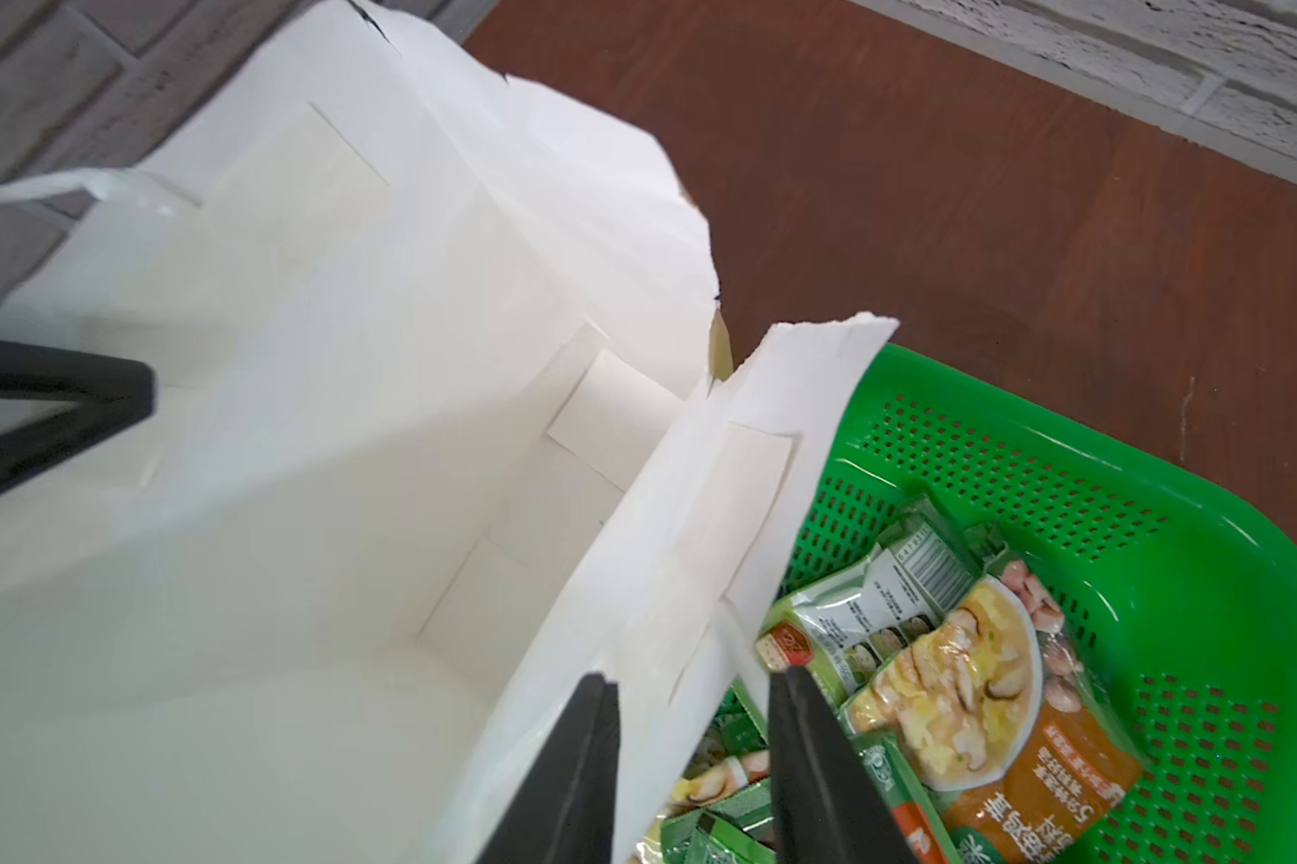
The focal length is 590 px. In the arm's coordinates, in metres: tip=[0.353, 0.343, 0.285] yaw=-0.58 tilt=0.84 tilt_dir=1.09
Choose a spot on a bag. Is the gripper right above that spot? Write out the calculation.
Bag: pixel (295, 492)
Spot straight below the gripper: (721, 691)
Gap right in the image ≈ -0.178 m
Gap up in the image ≈ 0.054 m
Image right, in the arm's axes = (cos(yaw), sin(yaw)) = (cos(-0.58), sin(-0.58)) = (0.836, -0.548)
Image up, in the arm's axes = (-sin(yaw), cos(yaw)) = (0.548, 0.836)
Move = gap right * image right + gap up * image up = -0.178 * (0.836, -0.548) + 0.054 * (0.548, 0.836) = (-0.119, 0.143) m
Target = tip + move = (0.353, 0.343) + (-0.119, 0.143) = (0.234, 0.486) m
Length of the move = sqrt((-0.119)^2 + 0.143^2) = 0.186 m
Lined up (within 0.02 m)? 0.186 >= 0.02, so no
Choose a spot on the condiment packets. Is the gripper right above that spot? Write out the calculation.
Condiment packets: pixel (979, 701)
Spot straight below the gripper: (721, 691)
Gap right in the image ≈ 0.110 m
Gap up in the image ≈ -0.021 m
Image right, in the arm's axes = (cos(yaw), sin(yaw)) = (cos(-0.58), sin(-0.58)) = (0.836, -0.548)
Image up, in the arm's axes = (-sin(yaw), cos(yaw)) = (0.548, 0.836)
Move = gap right * image right + gap up * image up = 0.110 * (0.836, -0.548) + (-0.021) * (0.548, 0.836) = (0.080, -0.078) m
Target = tip + move = (0.353, 0.343) + (0.080, -0.078) = (0.433, 0.265) m
Length of the move = sqrt(0.080^2 + (-0.078)^2) = 0.112 m
Lined up (within 0.02 m)? 0.112 >= 0.02, so no
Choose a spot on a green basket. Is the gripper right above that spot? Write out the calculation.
Green basket: pixel (1254, 582)
Spot straight below the gripper: (721, 691)
Gap right in the image ≈ 0.215 m
Gap up in the image ≈ 0.028 m
Image right, in the arm's axes = (cos(yaw), sin(yaw)) = (cos(-0.58), sin(-0.58)) = (0.836, -0.548)
Image up, in the arm's axes = (-sin(yaw), cos(yaw)) = (0.548, 0.836)
Move = gap right * image right + gap up * image up = 0.215 * (0.836, -0.548) + 0.028 * (0.548, 0.836) = (0.195, -0.094) m
Target = tip + move = (0.353, 0.343) + (0.195, -0.094) = (0.548, 0.249) m
Length of the move = sqrt(0.195^2 + (-0.094)^2) = 0.216 m
Lined up (within 0.02 m)? 0.216 >= 0.02, so no
